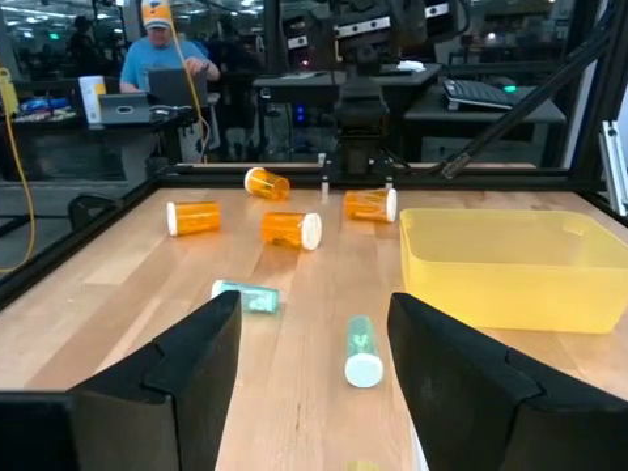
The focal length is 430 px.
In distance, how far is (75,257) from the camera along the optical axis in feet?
1.747

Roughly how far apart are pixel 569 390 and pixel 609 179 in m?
0.733

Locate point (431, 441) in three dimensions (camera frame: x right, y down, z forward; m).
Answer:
(0.023, 0.040, 0.084)

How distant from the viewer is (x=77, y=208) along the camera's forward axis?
0.638 m

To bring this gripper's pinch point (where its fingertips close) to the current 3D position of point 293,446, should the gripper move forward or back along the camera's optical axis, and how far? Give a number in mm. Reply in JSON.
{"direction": "forward", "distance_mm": 166}

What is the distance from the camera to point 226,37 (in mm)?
2852

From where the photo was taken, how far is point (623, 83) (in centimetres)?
66.8

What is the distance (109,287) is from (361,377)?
0.306 metres

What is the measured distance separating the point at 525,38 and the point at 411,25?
2.671 meters

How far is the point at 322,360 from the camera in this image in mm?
355

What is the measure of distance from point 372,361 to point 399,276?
18.0 centimetres

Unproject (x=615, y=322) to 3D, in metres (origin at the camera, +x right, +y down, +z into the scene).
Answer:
(0.255, 0.074, 0.379)

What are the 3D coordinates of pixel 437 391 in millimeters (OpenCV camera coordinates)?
(23, 29, 81)

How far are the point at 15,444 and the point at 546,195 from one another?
816mm

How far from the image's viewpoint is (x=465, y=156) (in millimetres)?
786

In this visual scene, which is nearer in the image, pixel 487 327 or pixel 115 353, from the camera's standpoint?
pixel 115 353

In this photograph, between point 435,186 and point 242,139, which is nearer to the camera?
point 435,186

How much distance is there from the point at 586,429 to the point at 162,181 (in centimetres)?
83.2

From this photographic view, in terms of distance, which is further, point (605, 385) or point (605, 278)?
point (605, 278)

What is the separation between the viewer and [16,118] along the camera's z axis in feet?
6.290

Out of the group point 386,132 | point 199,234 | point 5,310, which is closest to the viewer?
point 5,310

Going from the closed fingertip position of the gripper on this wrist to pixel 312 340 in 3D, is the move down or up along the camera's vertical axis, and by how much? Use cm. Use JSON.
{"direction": "down", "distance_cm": 7.4}

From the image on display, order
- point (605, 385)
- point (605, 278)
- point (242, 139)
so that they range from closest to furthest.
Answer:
point (605, 385)
point (605, 278)
point (242, 139)

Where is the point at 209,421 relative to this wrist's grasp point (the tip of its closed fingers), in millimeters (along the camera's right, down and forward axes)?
(-20, 14, -34)

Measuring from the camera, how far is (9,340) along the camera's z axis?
0.371m

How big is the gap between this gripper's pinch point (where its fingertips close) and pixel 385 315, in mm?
317

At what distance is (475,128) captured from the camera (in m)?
1.212
